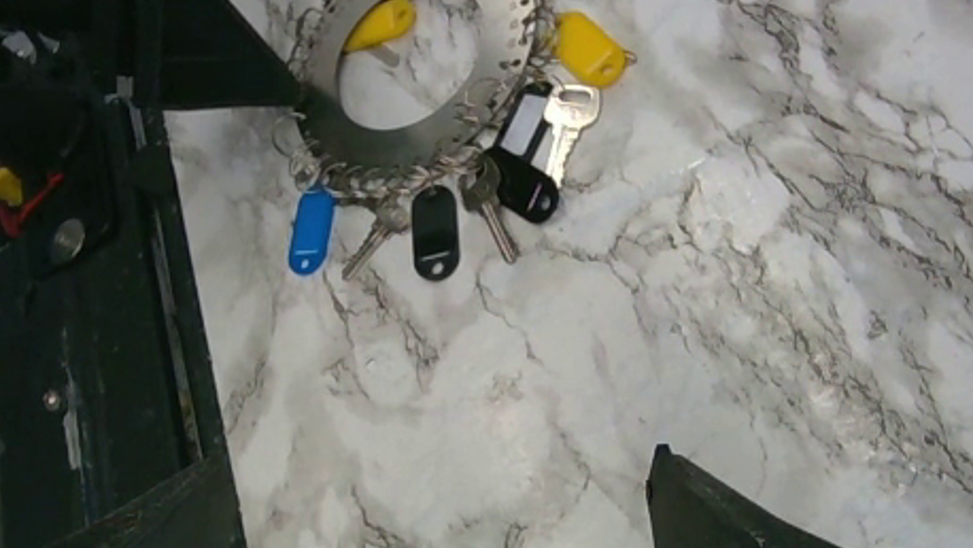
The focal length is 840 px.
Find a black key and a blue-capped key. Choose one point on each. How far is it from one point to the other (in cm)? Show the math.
Black key: pixel (432, 207), depth ≈ 38.6 cm
Blue-capped key: pixel (313, 221), depth ≈ 41.6 cm
Gap across the image ≈ 6.1 cm
Depth gap = 41.6 − 38.6 = 3.0 cm
Distance = √(gap across the image² + depth gap²) = √(6.1² + 3.0²) = 6.8 cm
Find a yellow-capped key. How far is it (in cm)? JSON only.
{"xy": [587, 52], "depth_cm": 37.2}
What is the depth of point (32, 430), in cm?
46.8
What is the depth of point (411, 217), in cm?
39.5
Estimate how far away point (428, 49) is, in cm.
42.6
